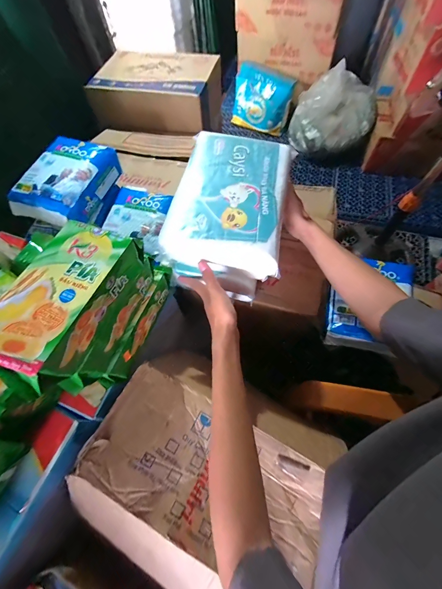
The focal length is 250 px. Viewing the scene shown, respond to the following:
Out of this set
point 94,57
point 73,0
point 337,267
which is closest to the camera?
point 337,267

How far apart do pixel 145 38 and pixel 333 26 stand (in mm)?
1212

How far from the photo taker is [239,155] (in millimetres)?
498

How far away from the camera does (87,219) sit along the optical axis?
59.6 centimetres

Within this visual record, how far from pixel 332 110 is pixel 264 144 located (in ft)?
4.175

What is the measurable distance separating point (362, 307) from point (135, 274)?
397mm

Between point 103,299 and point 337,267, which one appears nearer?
point 103,299

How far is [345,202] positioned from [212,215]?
128.1cm

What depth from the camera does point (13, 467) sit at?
0.390m

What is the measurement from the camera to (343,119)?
1425 mm

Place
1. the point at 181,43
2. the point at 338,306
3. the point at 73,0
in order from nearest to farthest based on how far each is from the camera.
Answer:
the point at 338,306 < the point at 73,0 < the point at 181,43

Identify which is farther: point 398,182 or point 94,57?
point 398,182

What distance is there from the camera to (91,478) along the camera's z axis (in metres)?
0.378

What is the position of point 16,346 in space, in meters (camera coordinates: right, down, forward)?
(-0.232, 0.059, 0.286)

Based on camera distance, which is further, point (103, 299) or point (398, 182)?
point (398, 182)

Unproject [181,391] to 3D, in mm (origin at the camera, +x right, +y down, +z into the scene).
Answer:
(-68, 170, 444)

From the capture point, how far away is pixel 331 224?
975 mm

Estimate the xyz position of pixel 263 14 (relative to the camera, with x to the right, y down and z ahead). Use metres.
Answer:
(0.236, -1.561, 1.413)

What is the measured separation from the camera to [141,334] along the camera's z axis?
0.467 meters

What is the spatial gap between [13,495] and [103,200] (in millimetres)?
596

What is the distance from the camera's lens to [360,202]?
4.745ft

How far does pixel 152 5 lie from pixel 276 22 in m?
0.775

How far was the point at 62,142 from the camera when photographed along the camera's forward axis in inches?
25.01
